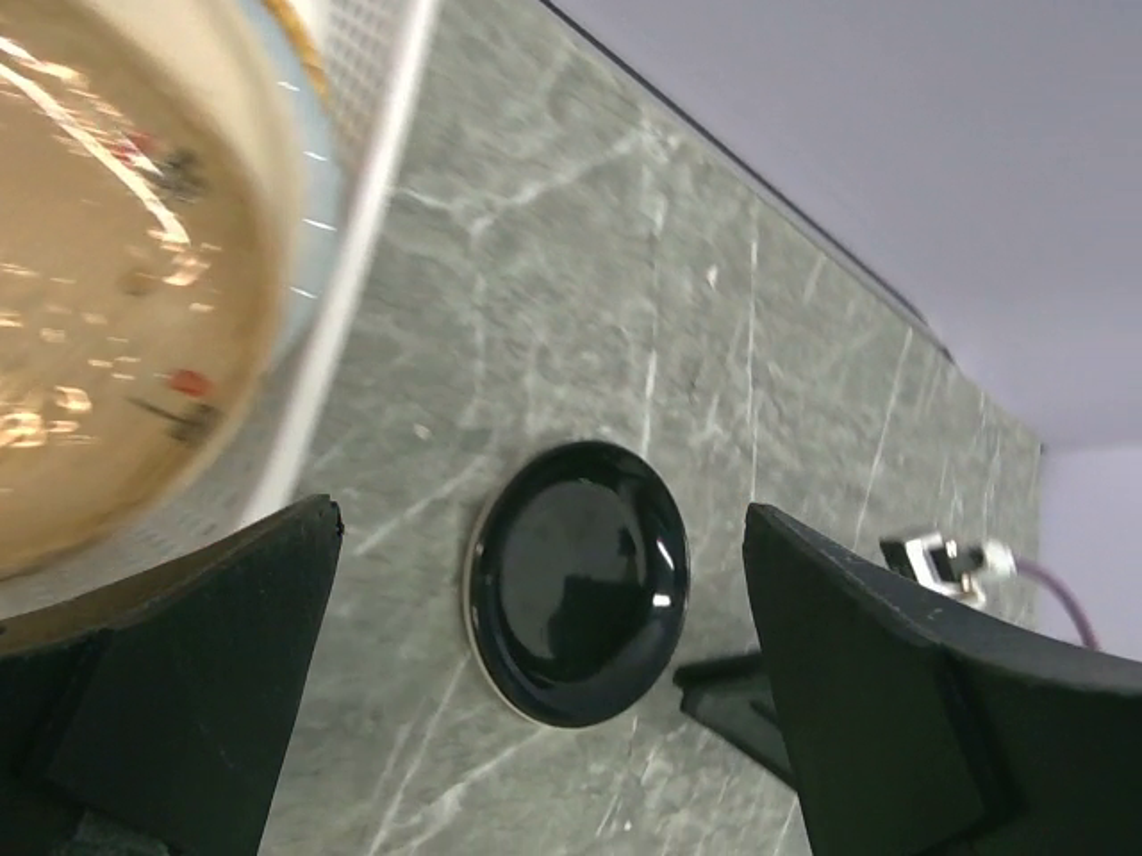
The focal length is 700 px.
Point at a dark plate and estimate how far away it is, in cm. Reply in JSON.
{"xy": [577, 580], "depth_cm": 38.5}
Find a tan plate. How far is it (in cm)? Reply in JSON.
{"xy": [140, 289], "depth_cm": 18.8}
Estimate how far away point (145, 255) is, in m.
0.19
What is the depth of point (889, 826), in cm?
8.2
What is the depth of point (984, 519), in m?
0.73
